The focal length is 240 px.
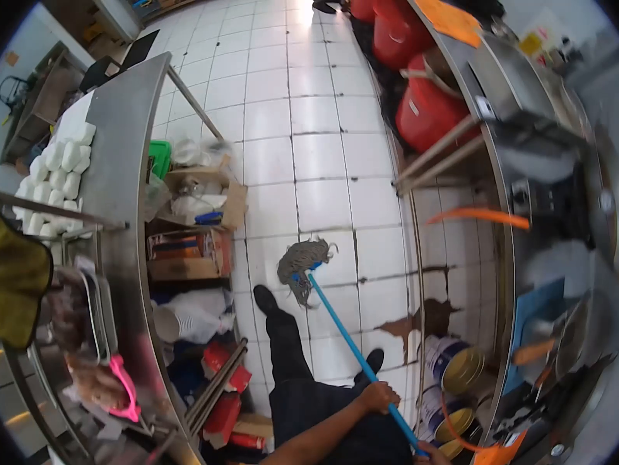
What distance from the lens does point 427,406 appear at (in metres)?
1.076

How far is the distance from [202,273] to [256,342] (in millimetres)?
603

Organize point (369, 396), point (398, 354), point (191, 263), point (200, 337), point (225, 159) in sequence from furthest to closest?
point (398, 354)
point (225, 159)
point (191, 263)
point (200, 337)
point (369, 396)

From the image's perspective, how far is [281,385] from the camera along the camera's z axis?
25.54 inches

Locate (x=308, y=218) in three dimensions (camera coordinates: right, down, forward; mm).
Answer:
(-4, -82, 1344)

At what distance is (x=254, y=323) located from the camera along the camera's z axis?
1.273 metres

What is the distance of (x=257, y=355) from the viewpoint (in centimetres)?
124.7

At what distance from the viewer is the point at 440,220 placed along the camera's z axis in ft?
4.417

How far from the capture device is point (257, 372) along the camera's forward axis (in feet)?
4.020

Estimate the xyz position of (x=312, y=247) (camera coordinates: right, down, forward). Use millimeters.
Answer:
(18, 82, 1284)

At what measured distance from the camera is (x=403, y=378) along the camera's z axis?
1.261 m

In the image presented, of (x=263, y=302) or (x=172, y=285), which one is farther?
(x=263, y=302)

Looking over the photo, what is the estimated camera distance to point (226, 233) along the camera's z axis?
1085 millimetres

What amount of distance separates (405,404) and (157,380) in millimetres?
1552

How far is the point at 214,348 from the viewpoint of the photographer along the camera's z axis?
102.1 cm

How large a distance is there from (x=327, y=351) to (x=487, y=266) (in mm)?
1214

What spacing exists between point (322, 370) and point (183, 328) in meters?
0.899

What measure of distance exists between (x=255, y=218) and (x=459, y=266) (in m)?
1.326

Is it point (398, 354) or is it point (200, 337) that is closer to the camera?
point (200, 337)

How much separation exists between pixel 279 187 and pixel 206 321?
84.2 centimetres

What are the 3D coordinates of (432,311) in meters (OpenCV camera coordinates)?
(0.780, 0.500, 1.302)

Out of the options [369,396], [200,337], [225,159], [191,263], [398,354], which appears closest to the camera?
[369,396]

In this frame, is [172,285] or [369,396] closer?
[369,396]
